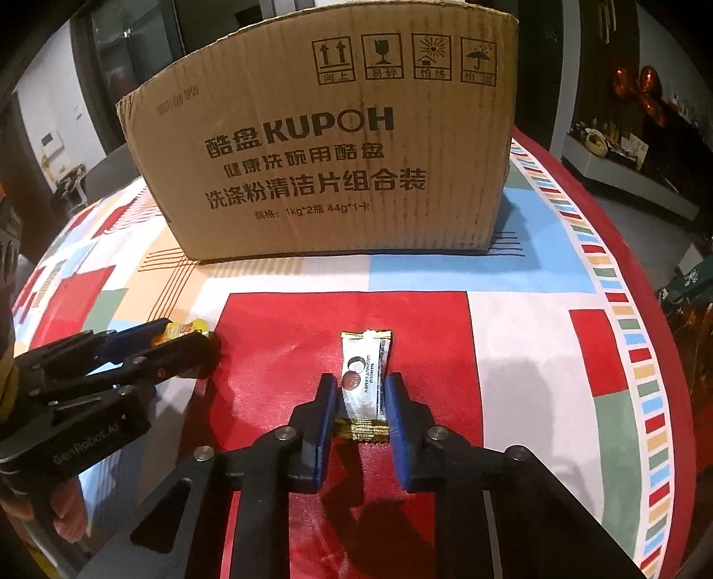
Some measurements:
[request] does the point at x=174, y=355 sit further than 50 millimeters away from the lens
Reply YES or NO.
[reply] YES
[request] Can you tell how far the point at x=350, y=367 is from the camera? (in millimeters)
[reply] approximately 128 millimeters
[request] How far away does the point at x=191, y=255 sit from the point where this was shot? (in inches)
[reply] approximately 7.5 inches
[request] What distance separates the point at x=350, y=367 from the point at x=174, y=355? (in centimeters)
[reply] approximately 9.1 centimeters
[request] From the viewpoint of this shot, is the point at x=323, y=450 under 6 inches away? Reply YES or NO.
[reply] YES
